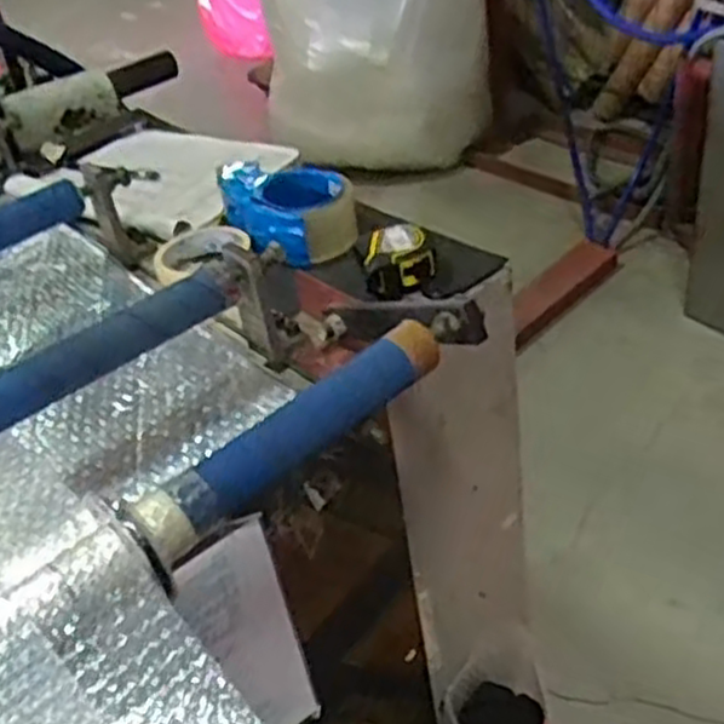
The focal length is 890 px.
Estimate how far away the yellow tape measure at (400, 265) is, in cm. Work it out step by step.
Edges: (399, 222), (399, 299)
Actual size ≈ 6.8 cm
Size in the image = 299 − 222 = 77 px
Distance = focal length × actual size / size in the image = 890 × 6.8 / 77 = 78.6 cm
